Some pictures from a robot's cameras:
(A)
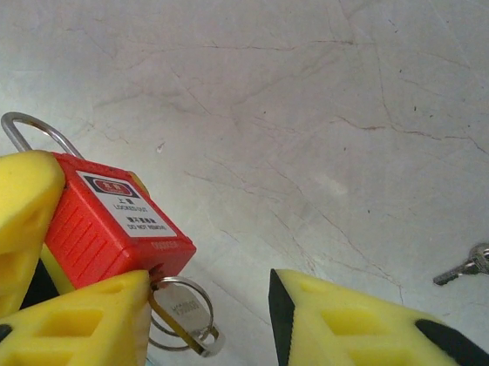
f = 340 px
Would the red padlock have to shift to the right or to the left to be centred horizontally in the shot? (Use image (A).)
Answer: right
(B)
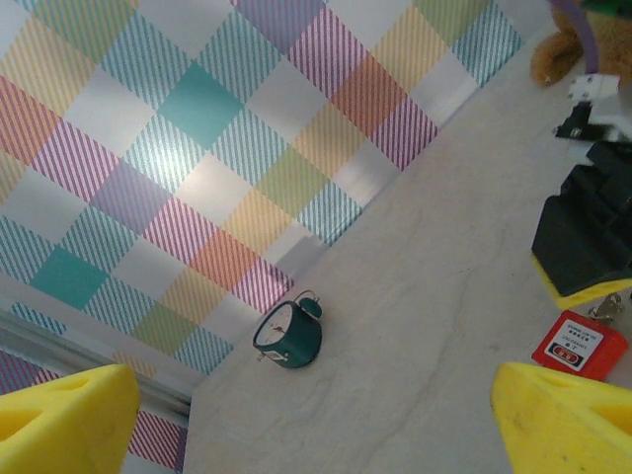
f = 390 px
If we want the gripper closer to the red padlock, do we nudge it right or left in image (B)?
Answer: right
